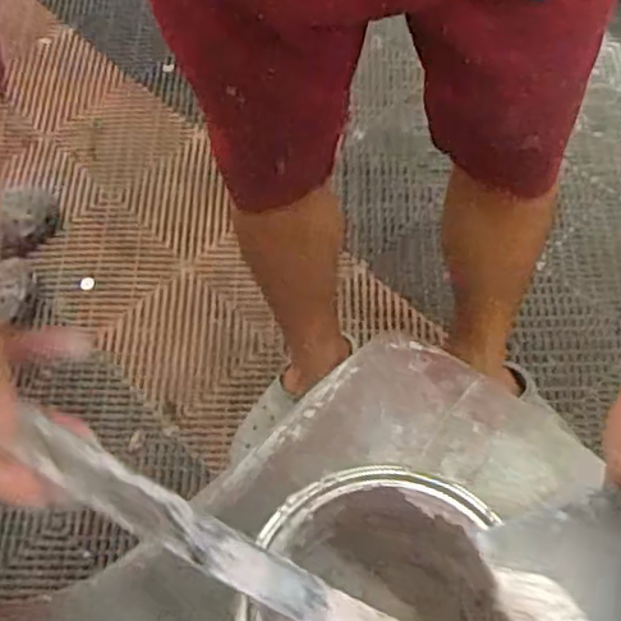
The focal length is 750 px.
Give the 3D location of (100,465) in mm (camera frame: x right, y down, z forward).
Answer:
(-83, 62, 296)

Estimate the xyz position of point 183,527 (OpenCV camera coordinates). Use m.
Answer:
(-0.053, 0.090, 0.309)

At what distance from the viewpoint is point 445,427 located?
25.08 inches

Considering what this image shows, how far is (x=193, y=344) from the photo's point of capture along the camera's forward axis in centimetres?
119.2

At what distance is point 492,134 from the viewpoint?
0.69m

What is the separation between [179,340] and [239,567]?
0.90 m

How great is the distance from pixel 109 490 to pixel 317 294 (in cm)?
64.2

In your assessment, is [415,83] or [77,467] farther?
[415,83]

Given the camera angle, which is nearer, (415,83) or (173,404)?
(173,404)

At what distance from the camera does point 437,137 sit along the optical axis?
2.508 feet

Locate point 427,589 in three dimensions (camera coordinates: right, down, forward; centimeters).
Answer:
(9.2, 22.0, 57.4)

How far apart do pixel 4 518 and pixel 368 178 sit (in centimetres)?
79.3

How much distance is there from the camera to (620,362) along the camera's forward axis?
107.6cm

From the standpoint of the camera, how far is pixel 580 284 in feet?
3.99

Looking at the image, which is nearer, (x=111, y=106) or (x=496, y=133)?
(x=496, y=133)

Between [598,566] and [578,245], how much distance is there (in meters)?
1.00

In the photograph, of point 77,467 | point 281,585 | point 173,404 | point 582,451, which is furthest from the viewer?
point 173,404

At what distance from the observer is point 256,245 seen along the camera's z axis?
0.86 m

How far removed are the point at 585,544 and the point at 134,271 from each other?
1019 mm

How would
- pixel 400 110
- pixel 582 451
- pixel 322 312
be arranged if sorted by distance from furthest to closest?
pixel 400 110 → pixel 322 312 → pixel 582 451

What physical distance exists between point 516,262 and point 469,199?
93mm

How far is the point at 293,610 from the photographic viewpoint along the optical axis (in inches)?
12.80

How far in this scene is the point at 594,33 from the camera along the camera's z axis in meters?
0.63
